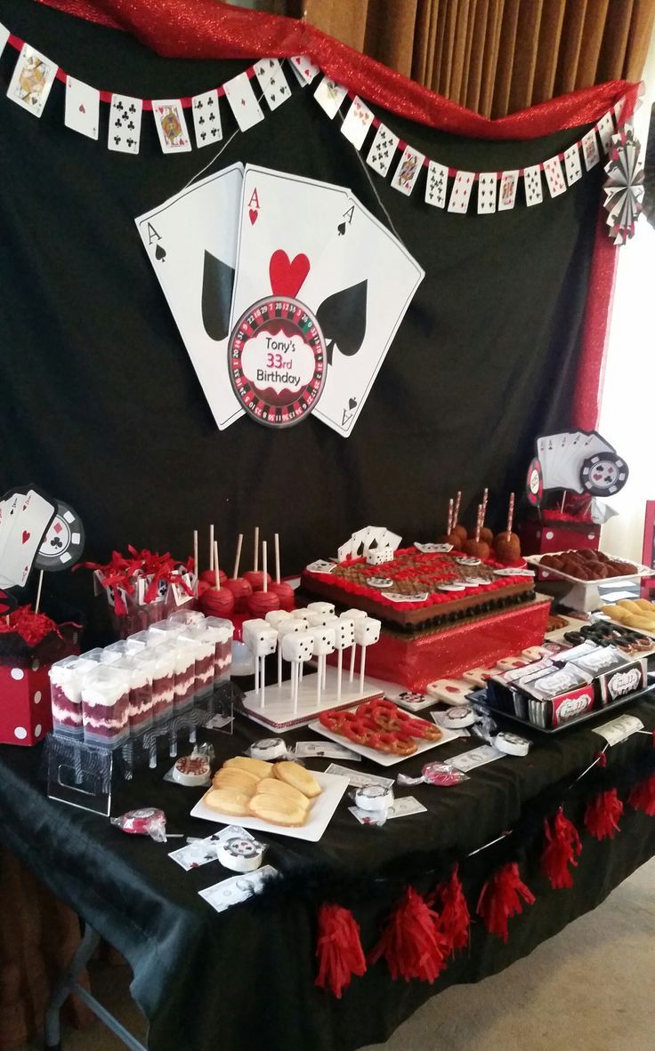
nearer of the white rectangular platter at (302, 832) and the miniature playing card at (32, 80) = the white rectangular platter
nearest pick (the point at (412, 334), the red tissue tassel at (337, 949)) = the red tissue tassel at (337, 949)
the point at (6, 63) depth value = 1.67 m
the white rectangular platter at (302, 832) → the miniature playing card at (32, 80) length = 1.15 m
line length the red tissue tassel at (337, 949) to the point at (412, 334) = 1.32 m
the point at (17, 343) z-depth = 1.76 m
the point at (237, 271) camera distance = 1.97 m
